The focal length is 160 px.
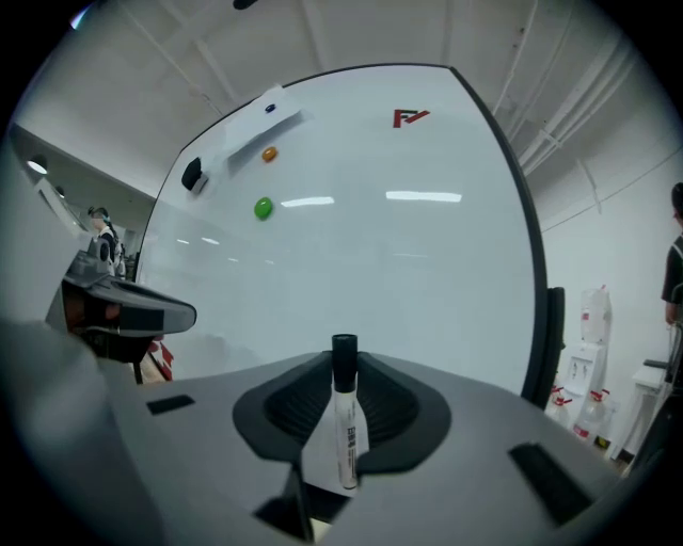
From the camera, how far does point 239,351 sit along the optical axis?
184mm

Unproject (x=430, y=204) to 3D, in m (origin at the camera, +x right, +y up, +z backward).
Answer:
(0.093, 0.073, -0.153)

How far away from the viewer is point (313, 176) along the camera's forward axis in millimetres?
199

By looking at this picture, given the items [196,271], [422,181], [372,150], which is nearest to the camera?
[422,181]

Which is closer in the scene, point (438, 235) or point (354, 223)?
point (438, 235)

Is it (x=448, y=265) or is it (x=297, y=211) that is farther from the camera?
(x=297, y=211)

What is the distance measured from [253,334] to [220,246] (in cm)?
15.7

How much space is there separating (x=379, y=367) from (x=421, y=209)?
15.4 centimetres

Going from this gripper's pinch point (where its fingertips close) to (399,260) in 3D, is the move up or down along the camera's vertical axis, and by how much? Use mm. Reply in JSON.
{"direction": "up", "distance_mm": 64}

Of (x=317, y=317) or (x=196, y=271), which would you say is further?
(x=196, y=271)

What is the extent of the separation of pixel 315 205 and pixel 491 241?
0.665 feet

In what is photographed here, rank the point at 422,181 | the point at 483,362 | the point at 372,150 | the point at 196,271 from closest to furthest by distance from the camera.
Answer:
1. the point at 483,362
2. the point at 422,181
3. the point at 372,150
4. the point at 196,271

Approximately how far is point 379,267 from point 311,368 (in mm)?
109

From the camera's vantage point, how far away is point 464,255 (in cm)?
13.6

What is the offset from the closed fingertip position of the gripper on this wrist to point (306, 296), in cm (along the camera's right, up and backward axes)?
(-3.3, 2.6, -6.4)

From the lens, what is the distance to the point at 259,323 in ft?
0.593

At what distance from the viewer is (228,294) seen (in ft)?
0.666

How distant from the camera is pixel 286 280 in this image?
0.592ft

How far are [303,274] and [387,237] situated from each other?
9.9 cm

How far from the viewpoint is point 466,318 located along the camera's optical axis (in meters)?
0.126

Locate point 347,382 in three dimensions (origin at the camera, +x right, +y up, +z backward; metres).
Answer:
(0.002, -0.075, -0.098)

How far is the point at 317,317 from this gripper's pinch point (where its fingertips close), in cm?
6.1

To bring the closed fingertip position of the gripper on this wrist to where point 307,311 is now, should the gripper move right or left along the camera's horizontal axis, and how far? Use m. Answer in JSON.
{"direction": "left", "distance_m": 0.032}

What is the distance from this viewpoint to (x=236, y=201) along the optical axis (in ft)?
0.774

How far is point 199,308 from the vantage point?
0.724ft

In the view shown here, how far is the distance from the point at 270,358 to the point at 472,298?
22.8 cm

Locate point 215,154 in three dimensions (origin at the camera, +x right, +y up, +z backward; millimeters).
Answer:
(-362, 332, -317)
